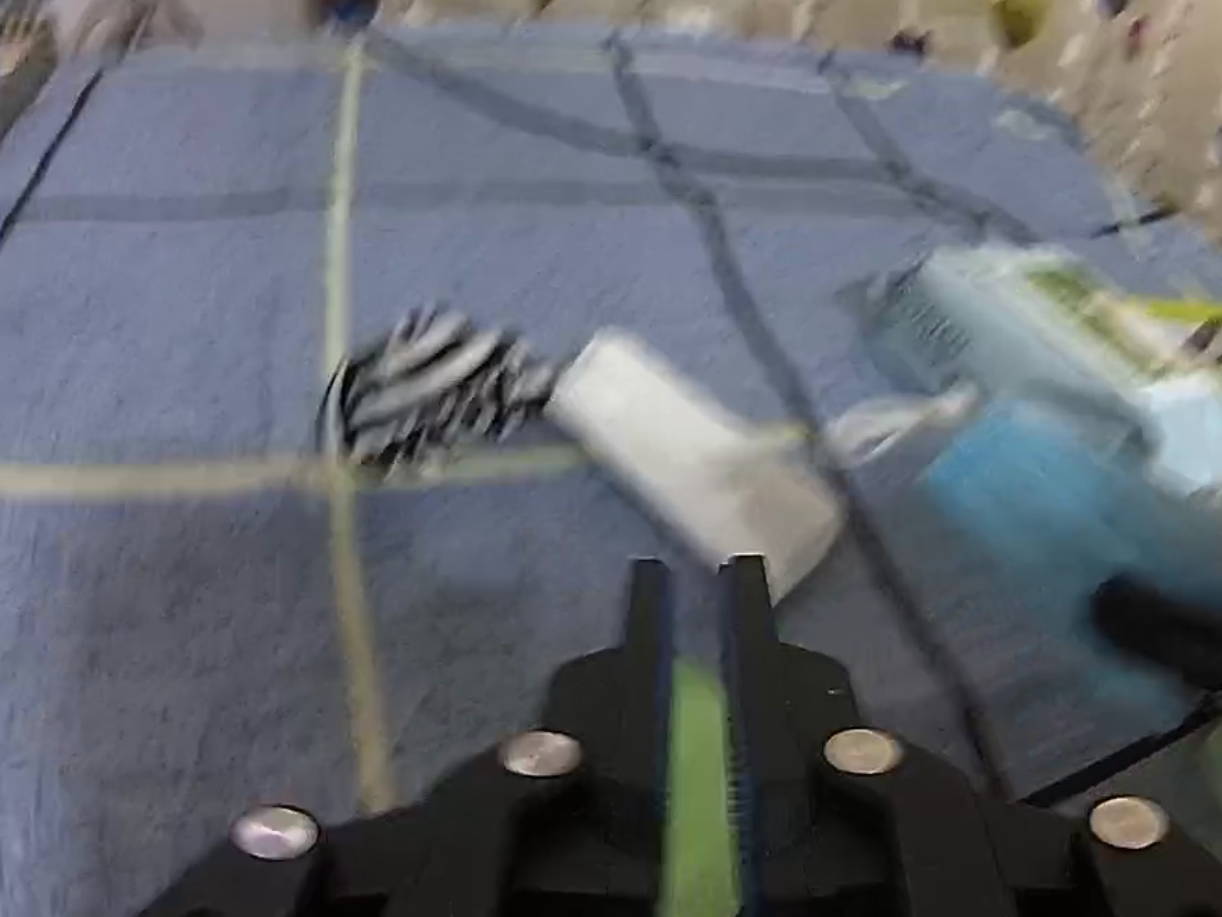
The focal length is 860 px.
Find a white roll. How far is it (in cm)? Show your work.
Pixel: (696, 456)
Edge pixels: (576, 358), (818, 562)
Apparent span = √((818 − 576)² + (562 − 358)²) = 317 px
Real span ≈ 10.2 cm
Depth = focal length × real span ÷ apparent span = 860 × 10.2 ÷ 317 = 27.7 cm
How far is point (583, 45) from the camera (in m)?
0.530
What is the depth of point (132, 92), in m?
0.388
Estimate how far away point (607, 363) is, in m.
0.281
